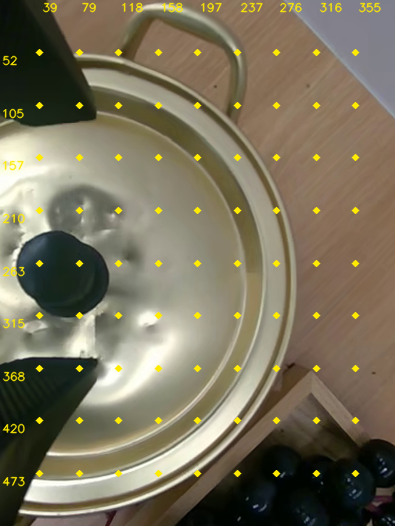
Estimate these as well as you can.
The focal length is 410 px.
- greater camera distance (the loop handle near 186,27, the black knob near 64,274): The loop handle.
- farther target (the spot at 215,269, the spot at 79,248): The spot at 215,269.
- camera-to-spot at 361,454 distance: 192mm.
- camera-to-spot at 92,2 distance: 246mm.
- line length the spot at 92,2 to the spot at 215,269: 190mm.
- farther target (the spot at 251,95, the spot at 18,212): The spot at 251,95.
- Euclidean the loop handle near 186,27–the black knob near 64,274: 101mm.
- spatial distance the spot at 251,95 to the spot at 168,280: 146mm.
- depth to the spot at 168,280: 156mm.
